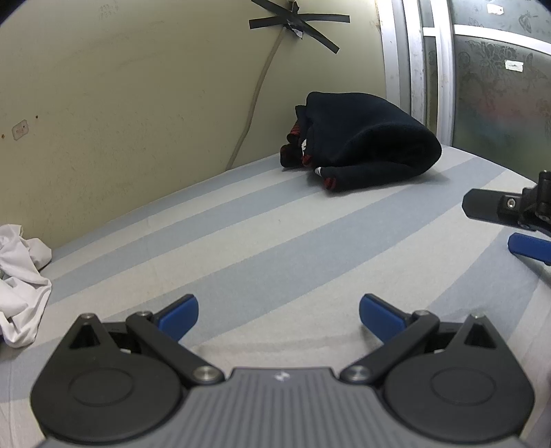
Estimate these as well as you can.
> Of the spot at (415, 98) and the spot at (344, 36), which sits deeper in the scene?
the spot at (415, 98)
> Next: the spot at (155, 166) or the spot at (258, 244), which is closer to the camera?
the spot at (258, 244)
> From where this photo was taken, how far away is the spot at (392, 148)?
293 mm
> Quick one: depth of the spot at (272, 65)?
405 mm
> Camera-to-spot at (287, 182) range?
353 mm
